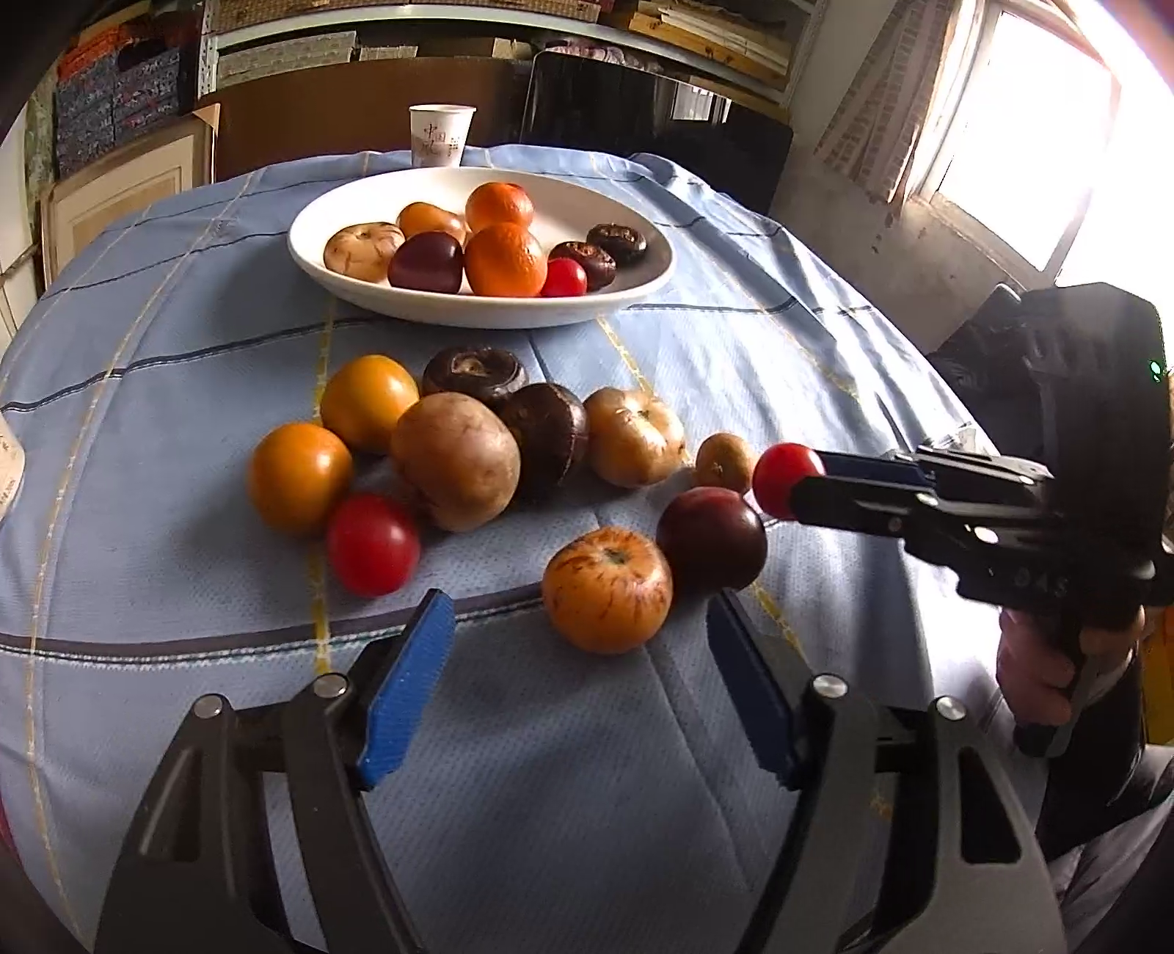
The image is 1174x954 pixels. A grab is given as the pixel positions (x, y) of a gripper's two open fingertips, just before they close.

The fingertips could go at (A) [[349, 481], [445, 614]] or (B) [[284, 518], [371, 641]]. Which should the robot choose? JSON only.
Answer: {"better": "A", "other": "slips"}

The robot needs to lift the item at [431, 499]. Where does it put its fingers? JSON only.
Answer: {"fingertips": [[375, 457], [463, 573]]}

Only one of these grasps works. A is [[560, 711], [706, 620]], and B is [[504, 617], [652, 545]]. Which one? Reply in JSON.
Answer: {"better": "B", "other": "slips"}

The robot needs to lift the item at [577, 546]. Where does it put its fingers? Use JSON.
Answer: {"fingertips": [[517, 556], [677, 654]]}

